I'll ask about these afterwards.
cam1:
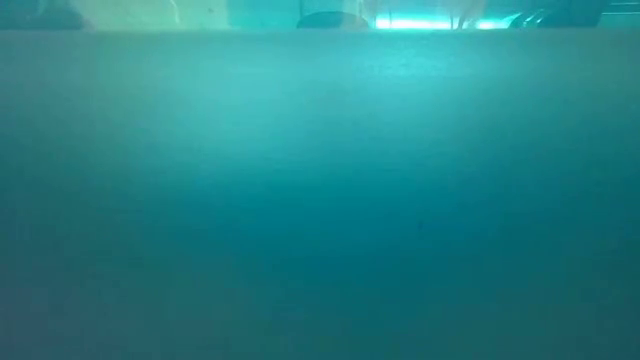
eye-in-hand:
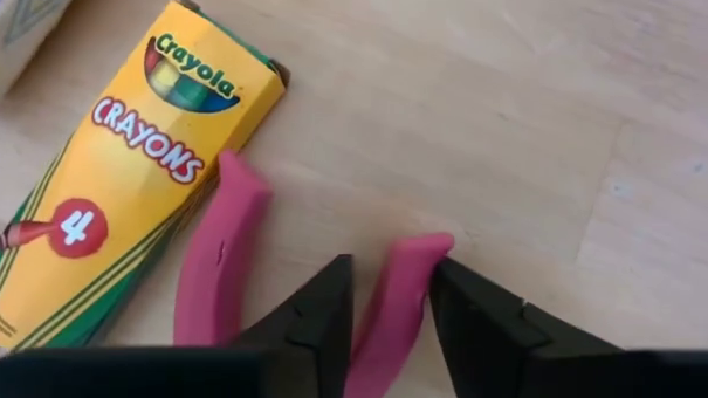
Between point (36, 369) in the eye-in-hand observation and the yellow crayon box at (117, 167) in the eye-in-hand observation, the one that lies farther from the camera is the yellow crayon box at (117, 167) in the eye-in-hand observation.
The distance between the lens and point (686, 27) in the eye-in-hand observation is 11.2 cm.
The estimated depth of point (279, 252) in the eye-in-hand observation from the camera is 10.9 cm.
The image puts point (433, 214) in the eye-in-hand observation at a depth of 11.0 cm.
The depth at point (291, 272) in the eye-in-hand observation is 10.9 cm.
